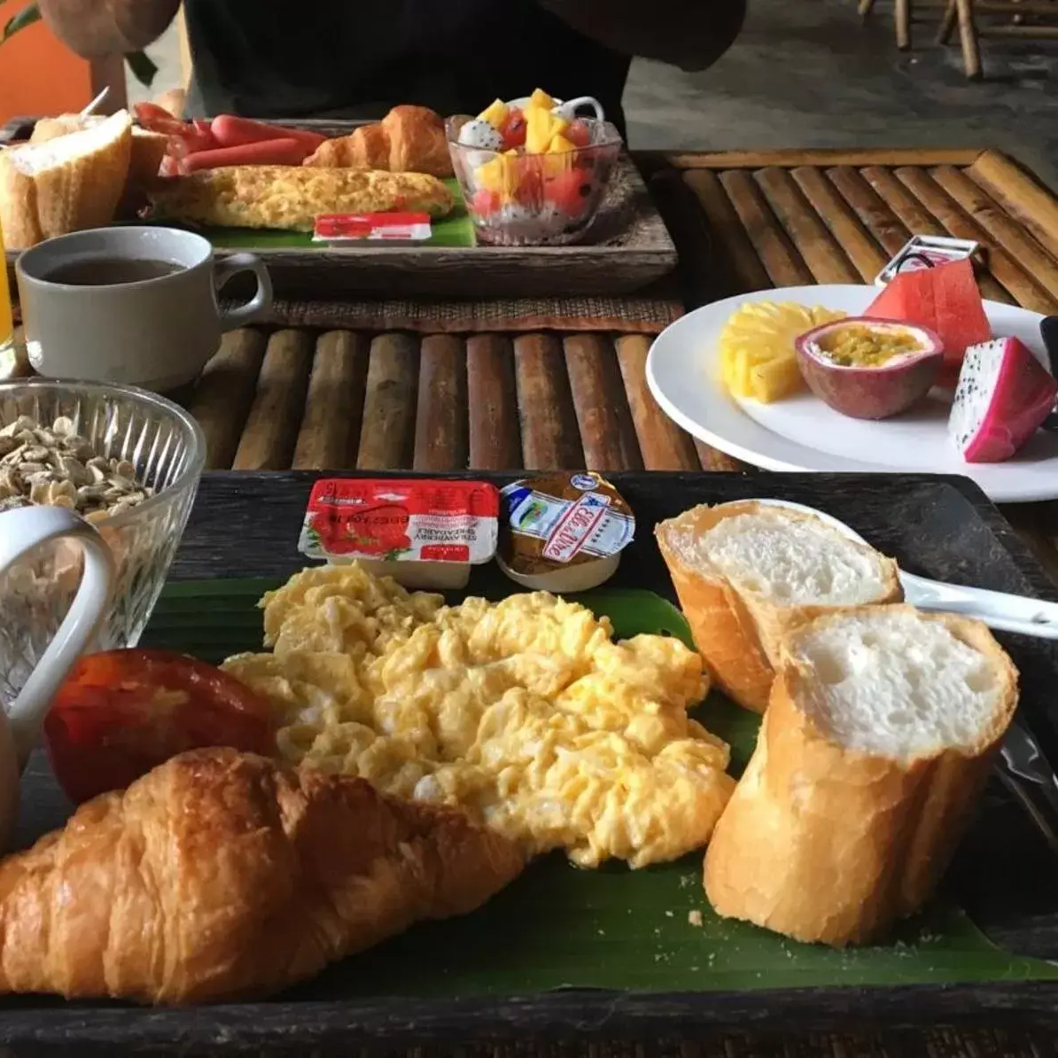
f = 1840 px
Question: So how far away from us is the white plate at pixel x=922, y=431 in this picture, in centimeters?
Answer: 64.5 cm

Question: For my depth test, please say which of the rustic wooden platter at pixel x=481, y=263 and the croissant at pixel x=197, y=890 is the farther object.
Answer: the rustic wooden platter

